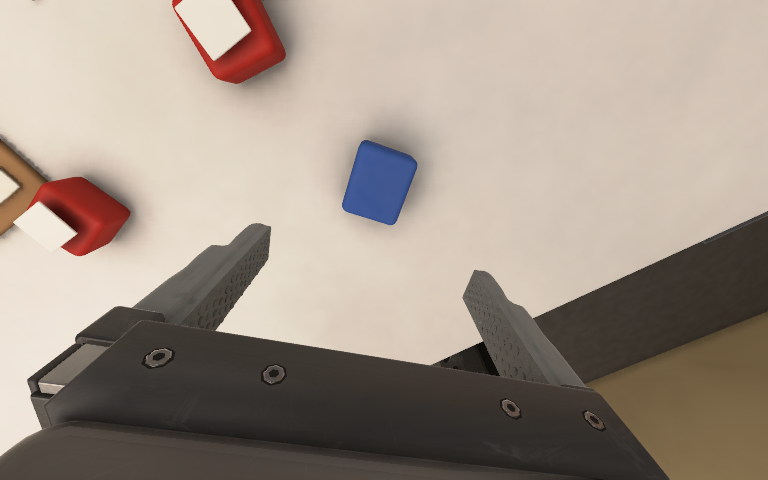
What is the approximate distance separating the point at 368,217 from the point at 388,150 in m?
0.06

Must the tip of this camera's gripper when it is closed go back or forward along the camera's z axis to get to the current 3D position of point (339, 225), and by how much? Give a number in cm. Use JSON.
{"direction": "forward", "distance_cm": 12.3}

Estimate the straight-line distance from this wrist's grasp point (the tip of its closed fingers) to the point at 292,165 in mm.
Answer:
148

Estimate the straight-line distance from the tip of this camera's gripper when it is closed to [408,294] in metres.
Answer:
0.17

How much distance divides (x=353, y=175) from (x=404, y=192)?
0.04 metres

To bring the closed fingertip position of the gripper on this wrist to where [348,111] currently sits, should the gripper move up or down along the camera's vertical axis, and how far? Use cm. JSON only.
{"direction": "up", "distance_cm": 12.2}

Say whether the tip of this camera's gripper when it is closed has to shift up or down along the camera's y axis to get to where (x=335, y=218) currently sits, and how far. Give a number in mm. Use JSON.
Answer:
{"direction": "up", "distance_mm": 34}

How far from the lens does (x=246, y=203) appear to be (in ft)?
0.86

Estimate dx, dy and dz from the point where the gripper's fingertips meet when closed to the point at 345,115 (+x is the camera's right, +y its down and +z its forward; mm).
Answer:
(-27, -119, 83)

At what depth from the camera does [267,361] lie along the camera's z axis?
0.183 ft

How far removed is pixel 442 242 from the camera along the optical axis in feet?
0.94

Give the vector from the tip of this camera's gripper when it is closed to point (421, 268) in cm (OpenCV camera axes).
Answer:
(4.6, 1.7, 14.6)

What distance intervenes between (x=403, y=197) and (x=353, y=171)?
46mm

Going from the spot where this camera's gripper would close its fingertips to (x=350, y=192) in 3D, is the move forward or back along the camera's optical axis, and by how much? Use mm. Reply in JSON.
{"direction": "forward", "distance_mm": 75}

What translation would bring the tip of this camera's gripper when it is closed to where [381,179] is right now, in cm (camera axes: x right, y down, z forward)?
(0.4, -6.2, 7.1)

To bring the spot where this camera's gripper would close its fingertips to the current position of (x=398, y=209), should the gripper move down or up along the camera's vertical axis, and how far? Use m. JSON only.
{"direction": "up", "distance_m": 0.039}

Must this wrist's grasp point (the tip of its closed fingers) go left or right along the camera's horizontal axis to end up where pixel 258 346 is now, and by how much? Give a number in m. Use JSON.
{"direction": "left", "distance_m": 0.021}

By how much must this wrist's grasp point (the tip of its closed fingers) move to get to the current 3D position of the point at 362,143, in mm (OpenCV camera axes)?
(-11, -89, 63)

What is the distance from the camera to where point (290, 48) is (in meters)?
0.21

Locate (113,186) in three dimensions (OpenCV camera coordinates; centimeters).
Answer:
(-24.6, -4.9, 25.2)
